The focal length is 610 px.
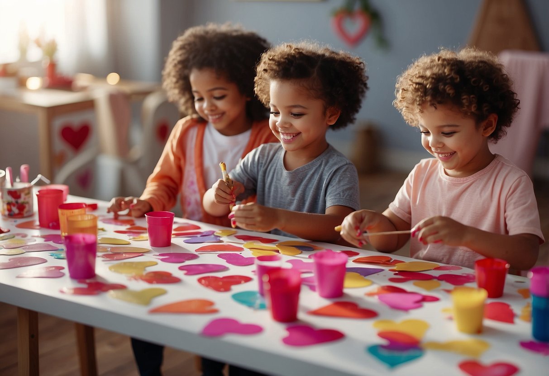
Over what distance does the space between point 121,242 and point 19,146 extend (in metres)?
2.72

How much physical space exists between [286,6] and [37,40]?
2.05 metres

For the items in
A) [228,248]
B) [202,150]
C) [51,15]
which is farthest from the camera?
[51,15]

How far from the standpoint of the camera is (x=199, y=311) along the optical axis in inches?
39.7

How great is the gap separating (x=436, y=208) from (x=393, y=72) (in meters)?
3.38

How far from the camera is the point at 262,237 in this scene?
1.47 meters

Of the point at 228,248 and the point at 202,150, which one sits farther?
the point at 202,150

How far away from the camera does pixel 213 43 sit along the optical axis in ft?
6.14

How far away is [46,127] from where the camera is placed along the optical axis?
3.02 meters

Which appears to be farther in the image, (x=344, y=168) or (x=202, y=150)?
(x=202, y=150)

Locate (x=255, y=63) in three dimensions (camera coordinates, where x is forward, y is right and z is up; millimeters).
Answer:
(1869, -58, 381)

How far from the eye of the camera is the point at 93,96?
3314 mm

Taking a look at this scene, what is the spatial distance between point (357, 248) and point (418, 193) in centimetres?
24

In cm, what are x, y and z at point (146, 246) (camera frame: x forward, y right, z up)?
(136, -28, -13)

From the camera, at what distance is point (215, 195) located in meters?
1.52

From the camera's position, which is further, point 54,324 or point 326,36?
point 326,36

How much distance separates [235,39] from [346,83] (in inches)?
18.7

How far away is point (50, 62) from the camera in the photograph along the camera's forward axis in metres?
3.61

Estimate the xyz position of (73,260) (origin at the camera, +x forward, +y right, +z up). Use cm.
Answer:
(114, -37, -13)

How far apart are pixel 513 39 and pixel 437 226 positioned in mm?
3390

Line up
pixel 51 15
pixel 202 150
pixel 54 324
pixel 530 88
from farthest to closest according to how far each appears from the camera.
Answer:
pixel 51 15 > pixel 530 88 > pixel 54 324 > pixel 202 150

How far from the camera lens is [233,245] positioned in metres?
1.39

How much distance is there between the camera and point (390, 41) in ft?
15.2
